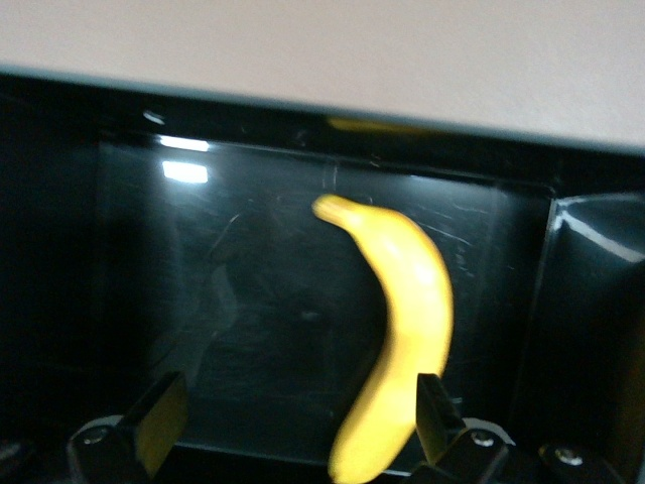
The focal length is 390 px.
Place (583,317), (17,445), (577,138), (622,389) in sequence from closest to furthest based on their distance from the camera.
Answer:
(17,445) → (622,389) → (583,317) → (577,138)

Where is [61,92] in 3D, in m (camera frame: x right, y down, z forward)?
(-0.121, -0.070, 0.177)

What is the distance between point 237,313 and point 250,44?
0.176m

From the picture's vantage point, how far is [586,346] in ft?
0.730

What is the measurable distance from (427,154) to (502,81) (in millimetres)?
83

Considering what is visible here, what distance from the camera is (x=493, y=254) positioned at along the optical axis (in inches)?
10.22

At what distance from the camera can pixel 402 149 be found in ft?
0.700

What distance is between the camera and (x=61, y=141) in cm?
22.5

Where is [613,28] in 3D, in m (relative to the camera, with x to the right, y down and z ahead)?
(0.178, -0.135, 0.240)

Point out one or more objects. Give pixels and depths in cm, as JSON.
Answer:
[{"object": "banana", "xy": [407, 323], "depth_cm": 22.5}, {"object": "tray floor", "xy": [252, 303], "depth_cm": 26.7}]

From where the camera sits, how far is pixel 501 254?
25.9cm

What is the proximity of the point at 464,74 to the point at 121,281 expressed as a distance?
0.265 metres

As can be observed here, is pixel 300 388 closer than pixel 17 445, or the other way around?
pixel 17 445

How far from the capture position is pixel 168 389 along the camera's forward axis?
13.4cm

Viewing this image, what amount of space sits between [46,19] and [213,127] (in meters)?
0.143

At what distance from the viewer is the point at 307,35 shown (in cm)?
24.6

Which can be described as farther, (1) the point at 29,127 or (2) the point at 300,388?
(2) the point at 300,388

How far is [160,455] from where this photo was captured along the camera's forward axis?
0.417ft
